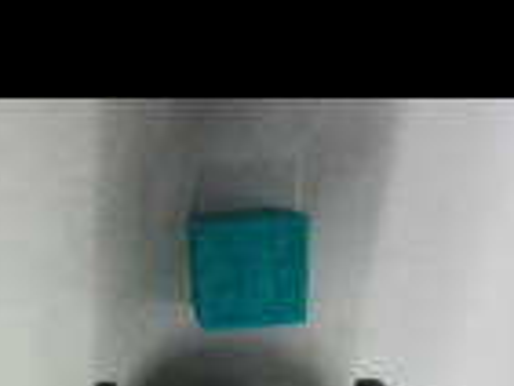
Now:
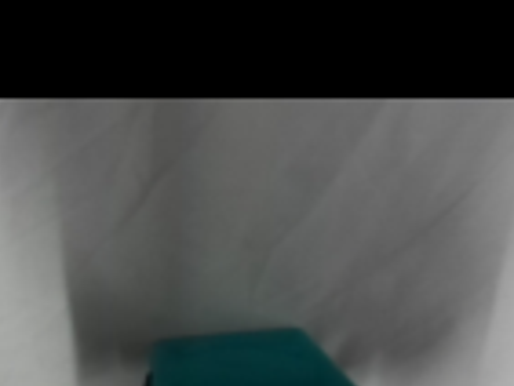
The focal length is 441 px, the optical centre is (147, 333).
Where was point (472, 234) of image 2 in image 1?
[382, 162]
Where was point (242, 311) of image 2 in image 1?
[249, 199]
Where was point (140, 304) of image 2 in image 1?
[189, 190]
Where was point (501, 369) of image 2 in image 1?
[396, 247]
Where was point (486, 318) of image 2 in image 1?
[388, 214]
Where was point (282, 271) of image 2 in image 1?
[274, 176]
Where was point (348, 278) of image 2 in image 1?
[312, 183]
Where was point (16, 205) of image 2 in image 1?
[122, 121]
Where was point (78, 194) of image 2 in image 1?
[160, 118]
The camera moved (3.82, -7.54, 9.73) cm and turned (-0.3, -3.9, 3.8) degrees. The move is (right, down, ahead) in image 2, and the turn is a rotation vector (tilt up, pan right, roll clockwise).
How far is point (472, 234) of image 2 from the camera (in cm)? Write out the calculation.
Same point in image 1: (382, 162)
Lens distortion: small
With the camera's turn undone = (382, 162) rotated by (0.3, 3.9, -3.8) degrees = (410, 136)
Parallax in y = 136 - 234 = -98 px
Pixels from centre = 136 - 333 = -197 px
Depth = (focal length · move down - pixels from centre · move ahead) / parallax = (441 · (-7.54) - (-197) · 9.73) / (-98) = (-3325.14 - (-1916.81)) / (-98) = -1408.33 / (-98) = 14.4 cm
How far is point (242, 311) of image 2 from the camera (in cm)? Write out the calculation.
Same point in image 1: (249, 199)
Lens distortion: small
With the camera's turn undone = (249, 199) rotated by (0.3, 3.9, -3.8) degrees = (272, 186)
Parallax in y = 186 - 311 = -125 px
Pixels from centre = 186 - 333 = -147 px
Depth = (focal length · move down - pixels from centre · move ahead) / parallax = (441 · (-7.54) - (-147) · 9.73) / (-125) = (-3325.14 - (-1430.31)) / (-125) = -1894.83 / (-125) = 15.2 cm
